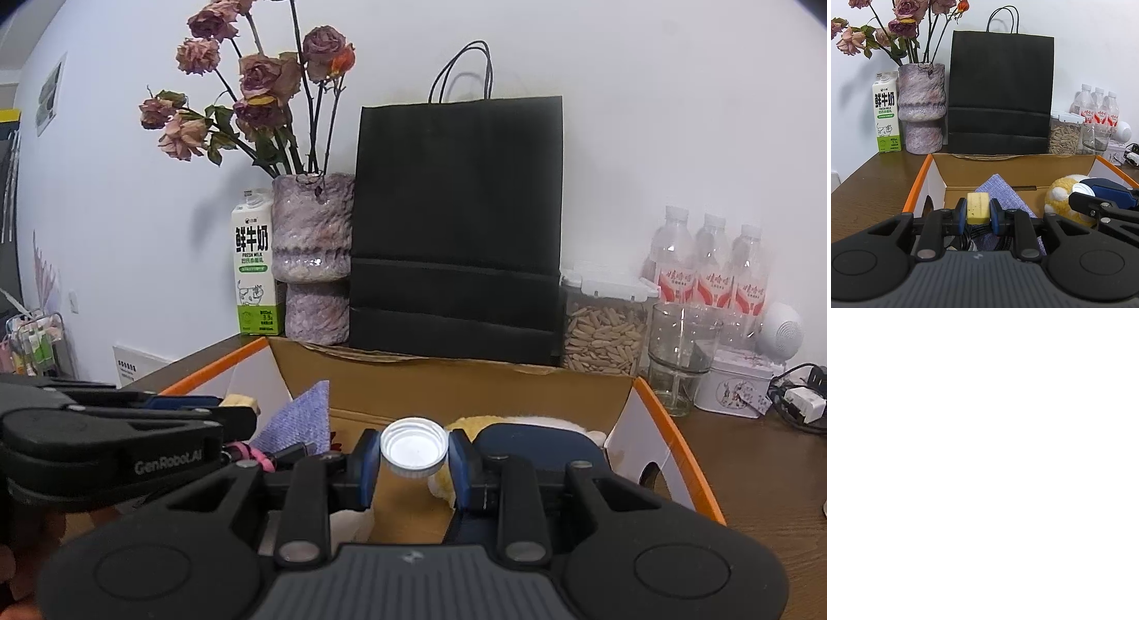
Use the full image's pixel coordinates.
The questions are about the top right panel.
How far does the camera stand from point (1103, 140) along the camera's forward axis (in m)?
0.449

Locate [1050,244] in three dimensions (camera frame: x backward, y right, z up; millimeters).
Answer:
(-76, 33, -45)

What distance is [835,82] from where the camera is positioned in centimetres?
46.8

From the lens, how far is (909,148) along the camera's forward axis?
0.464 m

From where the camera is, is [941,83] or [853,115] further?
[853,115]

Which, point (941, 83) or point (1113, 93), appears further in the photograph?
point (1113, 93)

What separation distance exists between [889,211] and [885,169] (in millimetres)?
162

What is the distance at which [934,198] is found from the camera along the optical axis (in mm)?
234

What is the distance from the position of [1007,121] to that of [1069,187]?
0.820ft

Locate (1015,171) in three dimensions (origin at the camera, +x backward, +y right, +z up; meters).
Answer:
(-0.314, 0.054, -0.031)

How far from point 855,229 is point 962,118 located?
0.339 metres

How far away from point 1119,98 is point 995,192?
64.3 cm

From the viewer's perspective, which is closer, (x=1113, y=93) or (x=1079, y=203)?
(x=1079, y=203)

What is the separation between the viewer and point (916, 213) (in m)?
0.165

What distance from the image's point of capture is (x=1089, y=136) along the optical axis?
45.2 centimetres

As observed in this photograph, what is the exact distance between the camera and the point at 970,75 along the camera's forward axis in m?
0.396

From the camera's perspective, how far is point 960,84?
403 millimetres
